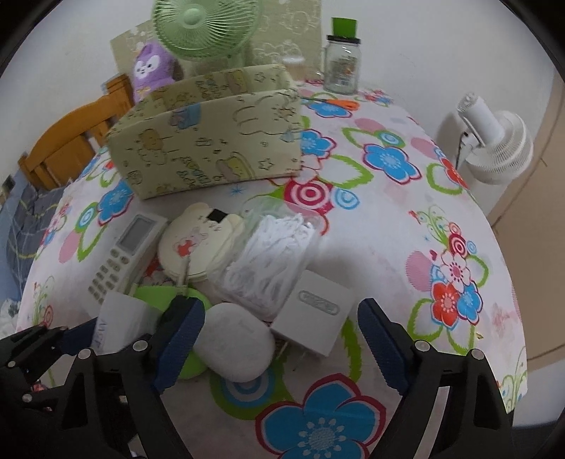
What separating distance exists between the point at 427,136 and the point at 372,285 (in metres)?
0.320

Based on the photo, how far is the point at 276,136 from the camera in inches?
7.08

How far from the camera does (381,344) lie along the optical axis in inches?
3.10

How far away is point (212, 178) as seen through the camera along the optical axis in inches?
8.40

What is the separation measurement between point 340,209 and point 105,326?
0.734 ft

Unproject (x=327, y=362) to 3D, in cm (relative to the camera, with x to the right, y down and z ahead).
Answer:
(3.1, 8.1, 12.8)

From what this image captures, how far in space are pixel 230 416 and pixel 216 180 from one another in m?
0.214

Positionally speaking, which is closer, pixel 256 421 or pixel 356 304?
pixel 256 421

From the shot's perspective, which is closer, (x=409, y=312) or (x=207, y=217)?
(x=409, y=312)

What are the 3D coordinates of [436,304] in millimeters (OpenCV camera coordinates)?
(128, 51, 140)

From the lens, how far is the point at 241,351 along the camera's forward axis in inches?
4.63

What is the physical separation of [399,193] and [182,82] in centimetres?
32.4

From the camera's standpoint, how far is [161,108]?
0.243 m

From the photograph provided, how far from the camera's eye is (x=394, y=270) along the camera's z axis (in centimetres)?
16.0

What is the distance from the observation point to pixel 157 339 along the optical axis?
6.9 cm

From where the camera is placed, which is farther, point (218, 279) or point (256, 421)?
point (218, 279)

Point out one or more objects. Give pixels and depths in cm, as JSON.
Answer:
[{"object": "white case", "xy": [235, 340], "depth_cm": 12.1}]

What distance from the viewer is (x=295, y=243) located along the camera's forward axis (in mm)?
163
